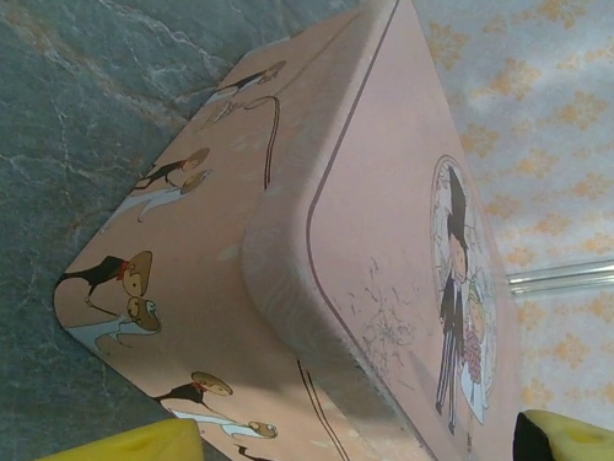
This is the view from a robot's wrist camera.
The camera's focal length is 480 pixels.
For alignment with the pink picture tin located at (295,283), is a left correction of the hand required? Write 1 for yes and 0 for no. 1
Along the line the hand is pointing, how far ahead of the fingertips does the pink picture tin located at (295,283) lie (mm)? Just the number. 18
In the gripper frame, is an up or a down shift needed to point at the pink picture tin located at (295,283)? up
